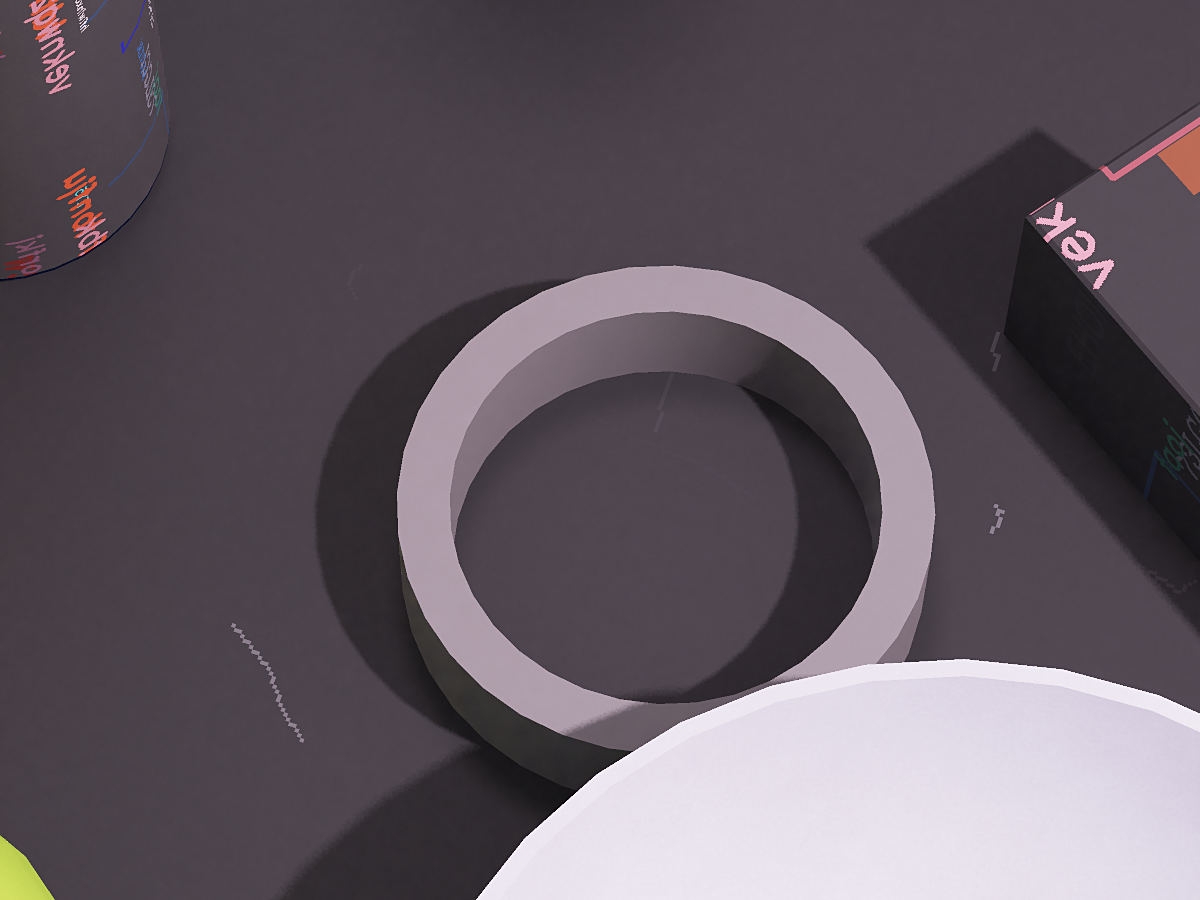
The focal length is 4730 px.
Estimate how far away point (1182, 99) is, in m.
0.894
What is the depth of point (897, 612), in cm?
82.2
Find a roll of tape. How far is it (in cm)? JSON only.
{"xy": [619, 342], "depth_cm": 85.6}
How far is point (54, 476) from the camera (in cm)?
85.9
